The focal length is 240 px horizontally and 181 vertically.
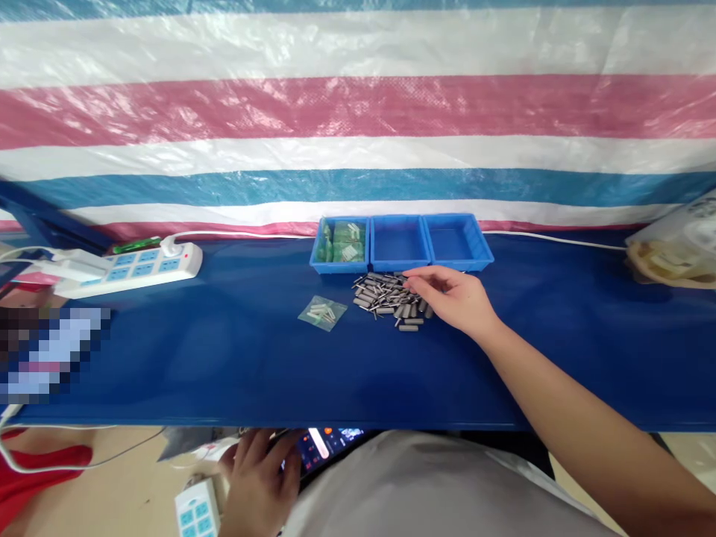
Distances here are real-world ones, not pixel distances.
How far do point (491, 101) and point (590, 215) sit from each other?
321 mm

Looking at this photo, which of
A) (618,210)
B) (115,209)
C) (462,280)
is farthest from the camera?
(115,209)

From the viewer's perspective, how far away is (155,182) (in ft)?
1.280

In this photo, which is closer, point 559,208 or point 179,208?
point 559,208

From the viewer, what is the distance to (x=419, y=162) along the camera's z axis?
1.151ft

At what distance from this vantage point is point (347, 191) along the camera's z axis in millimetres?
403

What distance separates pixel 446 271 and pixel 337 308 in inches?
7.35

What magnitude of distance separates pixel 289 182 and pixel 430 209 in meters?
0.257

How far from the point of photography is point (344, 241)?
0.437m

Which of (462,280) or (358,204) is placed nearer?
(462,280)

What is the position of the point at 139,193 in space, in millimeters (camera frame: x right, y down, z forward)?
(-370, -168, 416)

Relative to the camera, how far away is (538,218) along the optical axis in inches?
16.81

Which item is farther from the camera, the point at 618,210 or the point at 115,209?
the point at 115,209

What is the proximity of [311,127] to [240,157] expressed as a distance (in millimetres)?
121

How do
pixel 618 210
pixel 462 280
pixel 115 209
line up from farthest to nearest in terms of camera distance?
pixel 115 209 > pixel 618 210 > pixel 462 280

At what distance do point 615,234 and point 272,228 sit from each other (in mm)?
695

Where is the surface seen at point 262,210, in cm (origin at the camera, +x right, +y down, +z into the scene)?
(-17.6, -14.3, 44.4)

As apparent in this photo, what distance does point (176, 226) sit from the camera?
50.2 cm

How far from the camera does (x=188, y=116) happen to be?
0.983 feet

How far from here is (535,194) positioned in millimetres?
381

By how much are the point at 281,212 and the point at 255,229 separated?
0.272 feet

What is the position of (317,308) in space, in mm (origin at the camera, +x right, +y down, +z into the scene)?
(-64, 86, 384)

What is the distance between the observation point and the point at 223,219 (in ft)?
1.534
